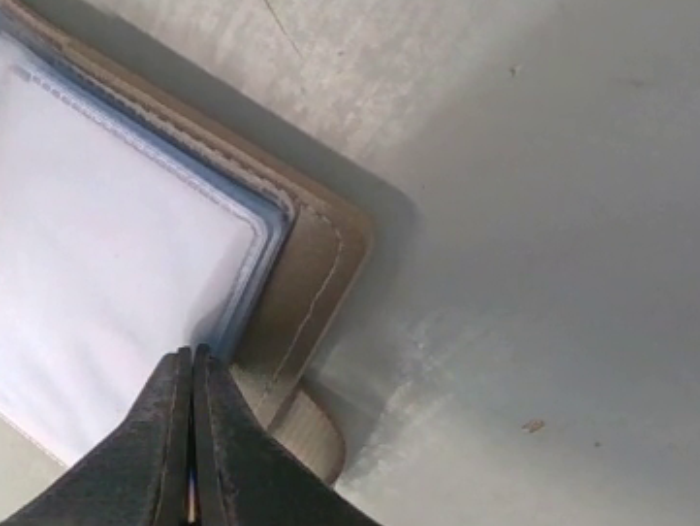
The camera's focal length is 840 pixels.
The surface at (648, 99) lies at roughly 11cm from the camera.
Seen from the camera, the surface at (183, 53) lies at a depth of 13cm.
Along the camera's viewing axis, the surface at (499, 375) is 14cm out.
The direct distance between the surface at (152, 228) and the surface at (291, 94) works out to 3cm.
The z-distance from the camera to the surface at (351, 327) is 14cm.
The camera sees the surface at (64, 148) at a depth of 13cm.
